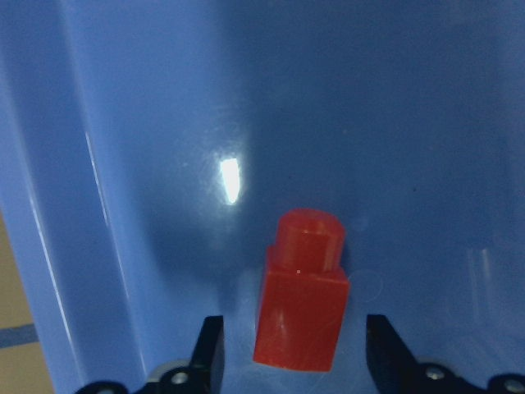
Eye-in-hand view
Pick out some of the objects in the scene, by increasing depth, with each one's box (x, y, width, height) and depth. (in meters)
1. red plastic block: [253, 208, 96, 164]; 0.144 m
2. blue plastic tray: [0, 0, 525, 394]; 0.161 m

